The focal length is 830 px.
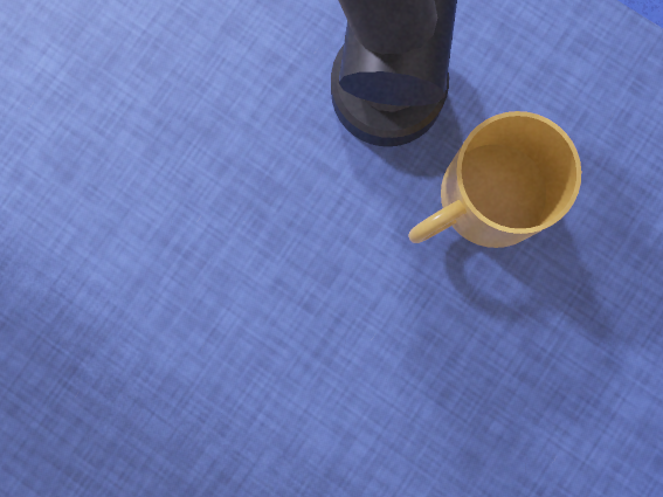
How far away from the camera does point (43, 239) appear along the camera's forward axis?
1.956 ft

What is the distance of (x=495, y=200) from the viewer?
59.3 centimetres

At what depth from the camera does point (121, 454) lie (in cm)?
57.9

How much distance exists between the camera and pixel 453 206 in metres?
0.53

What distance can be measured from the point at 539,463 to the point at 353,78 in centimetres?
29.7

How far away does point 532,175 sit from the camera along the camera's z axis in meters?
0.59

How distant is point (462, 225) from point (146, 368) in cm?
24.3

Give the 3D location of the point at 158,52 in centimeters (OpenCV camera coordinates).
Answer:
(-12.8, -14.5, 61.1)

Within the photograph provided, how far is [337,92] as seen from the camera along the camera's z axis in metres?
0.57

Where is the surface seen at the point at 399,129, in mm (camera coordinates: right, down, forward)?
(46, -82, 567)

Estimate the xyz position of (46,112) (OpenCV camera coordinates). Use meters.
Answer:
(-0.210, -0.100, 0.606)

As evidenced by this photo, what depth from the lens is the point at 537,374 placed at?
583 mm

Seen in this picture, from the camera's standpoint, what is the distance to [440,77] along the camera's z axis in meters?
0.47

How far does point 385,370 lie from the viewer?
0.58 meters

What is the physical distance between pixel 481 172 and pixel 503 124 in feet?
0.20
